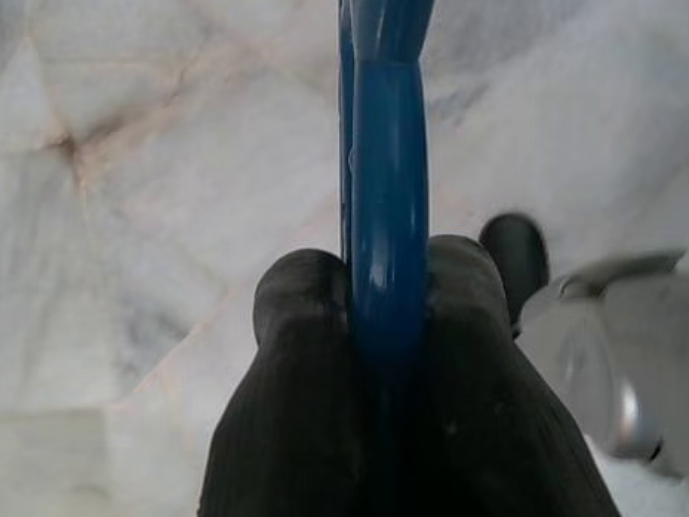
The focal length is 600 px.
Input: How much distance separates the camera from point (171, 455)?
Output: about 66.9 cm
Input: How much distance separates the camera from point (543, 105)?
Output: about 59.4 cm
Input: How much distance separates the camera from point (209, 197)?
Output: about 64.2 cm
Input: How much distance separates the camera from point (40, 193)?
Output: about 67.0 cm
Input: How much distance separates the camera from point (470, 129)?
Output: about 60.3 cm
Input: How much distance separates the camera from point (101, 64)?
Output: about 65.0 cm
